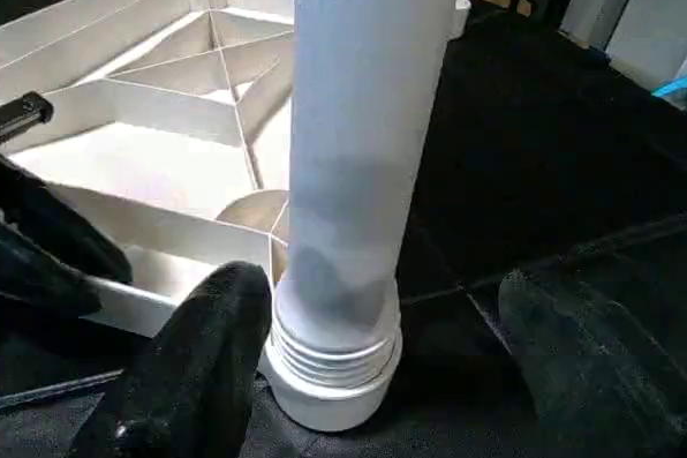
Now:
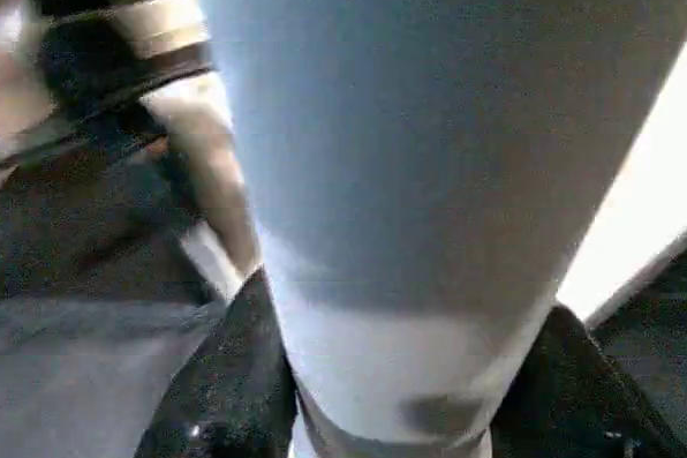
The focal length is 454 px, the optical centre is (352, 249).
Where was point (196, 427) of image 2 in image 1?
on the gripper
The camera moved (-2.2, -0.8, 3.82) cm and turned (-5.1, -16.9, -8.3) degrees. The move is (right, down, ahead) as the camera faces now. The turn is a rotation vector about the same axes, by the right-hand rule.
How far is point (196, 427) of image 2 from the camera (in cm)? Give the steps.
Match in image 1: it moves with the camera, so can't triangulate
Depth ~ 6.0 cm
